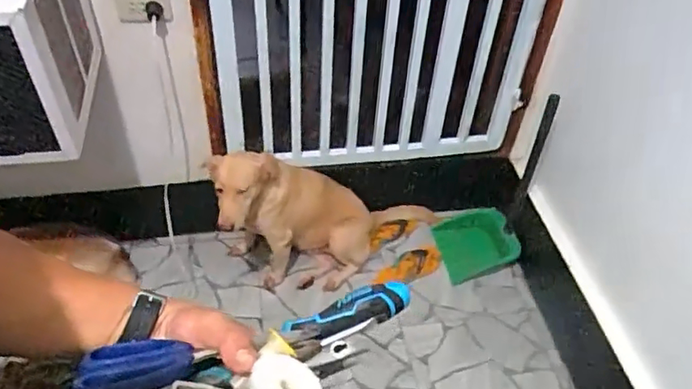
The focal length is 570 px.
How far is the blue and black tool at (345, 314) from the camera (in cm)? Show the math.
Edges: (286, 339), (409, 290)
Real size parallel to the image plane ≈ 11.2 cm
Size in pixels = √((409 − 286)² + (339 − 290)²) = 132 px
Depth = focal length × real size / size in pixels = 570 × 11.2 / 132 = 48.4 cm
